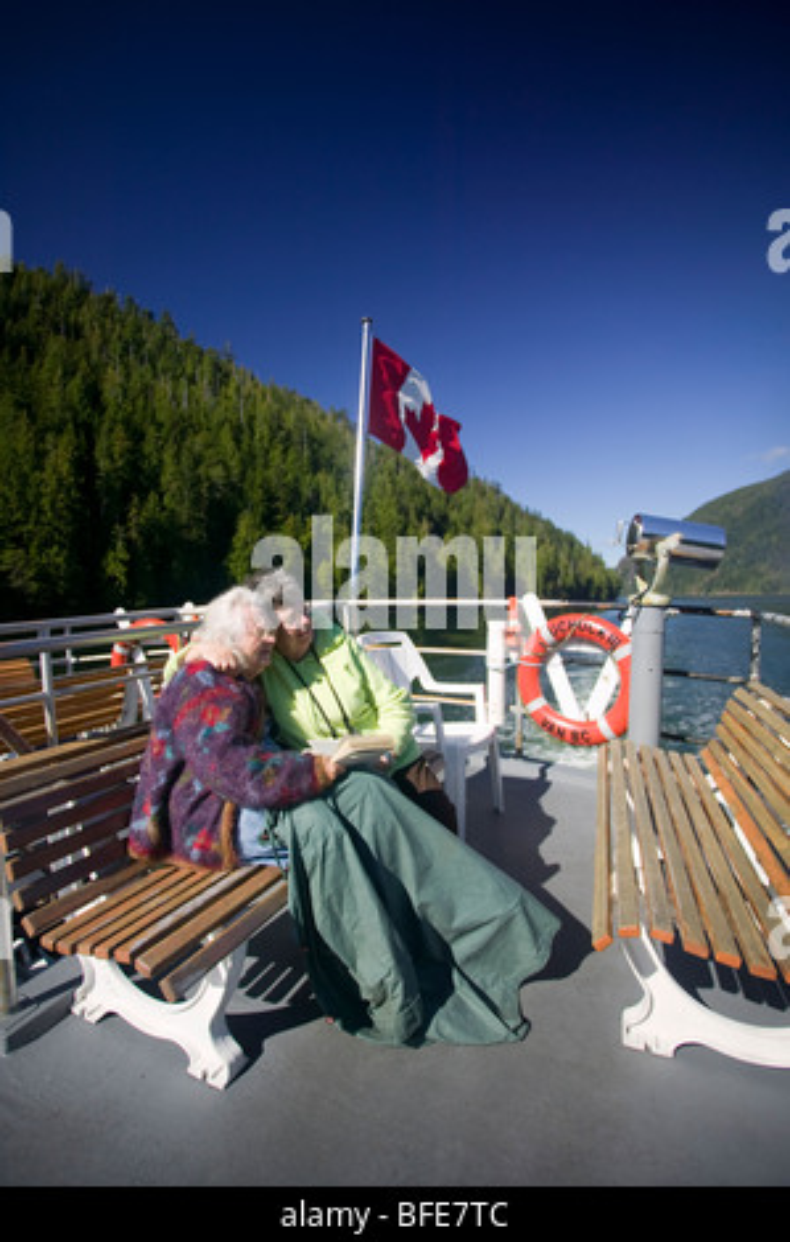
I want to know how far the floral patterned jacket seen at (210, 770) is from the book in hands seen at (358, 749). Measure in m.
0.40 metres.
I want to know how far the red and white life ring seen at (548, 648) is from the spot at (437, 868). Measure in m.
2.70 metres.
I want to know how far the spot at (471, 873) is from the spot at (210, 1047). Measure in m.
0.81 metres.
